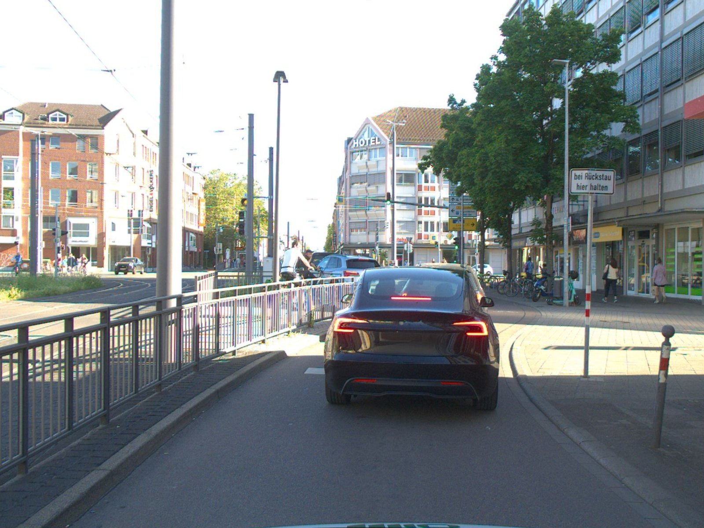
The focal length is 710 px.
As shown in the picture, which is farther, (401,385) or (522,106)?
(522,106)

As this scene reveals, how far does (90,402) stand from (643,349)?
9878 millimetres

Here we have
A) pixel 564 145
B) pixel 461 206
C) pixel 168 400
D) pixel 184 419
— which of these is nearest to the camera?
pixel 184 419

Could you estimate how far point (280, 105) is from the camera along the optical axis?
507 inches

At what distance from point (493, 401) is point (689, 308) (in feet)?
62.3

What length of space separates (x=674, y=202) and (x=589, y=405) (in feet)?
77.5

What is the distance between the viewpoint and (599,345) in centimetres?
1313

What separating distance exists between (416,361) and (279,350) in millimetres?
4413

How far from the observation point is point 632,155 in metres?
32.5

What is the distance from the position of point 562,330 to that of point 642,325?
2985mm

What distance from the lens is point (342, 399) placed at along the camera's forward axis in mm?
7589

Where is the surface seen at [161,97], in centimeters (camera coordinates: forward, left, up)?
(984, 262, 218)

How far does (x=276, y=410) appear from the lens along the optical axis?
7447mm

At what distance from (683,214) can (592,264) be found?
13.8m

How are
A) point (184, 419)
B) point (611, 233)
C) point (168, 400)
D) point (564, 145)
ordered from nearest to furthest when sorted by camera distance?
point (184, 419) < point (168, 400) < point (564, 145) < point (611, 233)

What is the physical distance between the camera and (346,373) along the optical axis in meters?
6.94

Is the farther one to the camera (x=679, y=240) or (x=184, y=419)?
(x=679, y=240)

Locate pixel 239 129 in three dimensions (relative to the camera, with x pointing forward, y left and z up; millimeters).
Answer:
(26011, 4116, 4696)

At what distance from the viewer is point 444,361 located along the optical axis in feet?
22.2

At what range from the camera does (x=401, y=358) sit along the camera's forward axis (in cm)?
686

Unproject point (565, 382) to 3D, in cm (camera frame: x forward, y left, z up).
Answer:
(903, -272, -144)

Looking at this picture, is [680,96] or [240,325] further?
[680,96]

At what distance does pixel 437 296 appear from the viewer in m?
6.92
